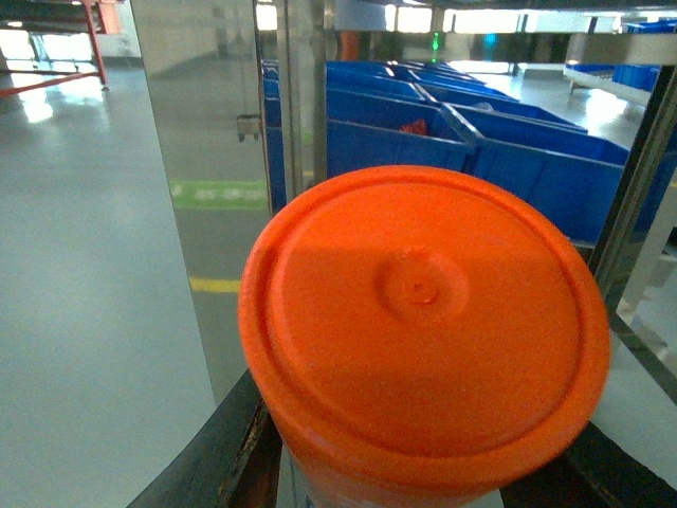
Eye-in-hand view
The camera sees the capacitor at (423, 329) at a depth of 62 mm.
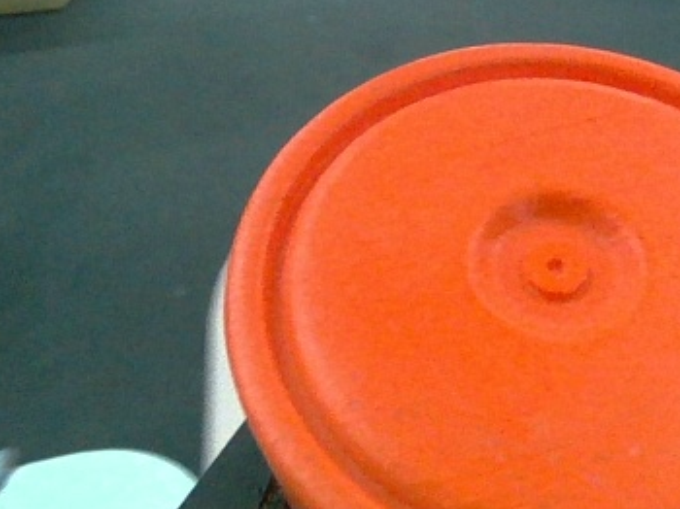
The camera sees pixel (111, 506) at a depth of 360 mm.
